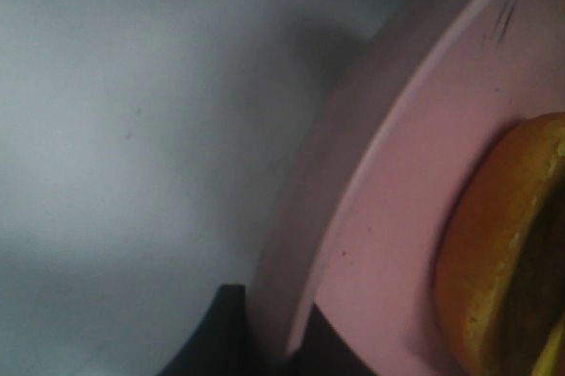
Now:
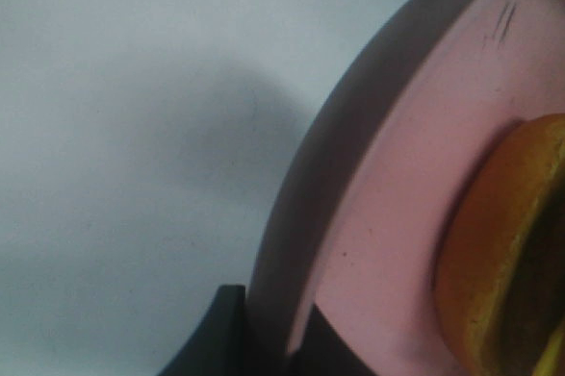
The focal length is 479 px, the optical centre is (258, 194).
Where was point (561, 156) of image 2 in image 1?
moved
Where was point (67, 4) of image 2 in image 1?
out of view
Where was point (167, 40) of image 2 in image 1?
out of view
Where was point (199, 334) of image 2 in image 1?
on the gripper
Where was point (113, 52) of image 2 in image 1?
out of view
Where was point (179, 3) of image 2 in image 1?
out of view
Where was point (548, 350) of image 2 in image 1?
moved
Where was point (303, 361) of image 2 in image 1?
on the gripper
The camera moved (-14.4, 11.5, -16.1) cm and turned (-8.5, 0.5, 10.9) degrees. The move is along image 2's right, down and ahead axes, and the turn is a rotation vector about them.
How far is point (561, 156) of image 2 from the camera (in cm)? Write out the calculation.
Same point in image 1: it moved, so can't triangulate
Estimated depth: about 13.9 cm
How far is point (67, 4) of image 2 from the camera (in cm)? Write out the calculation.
Same point in image 1: out of view, so can't triangulate
Estimated depth: about 22.3 cm
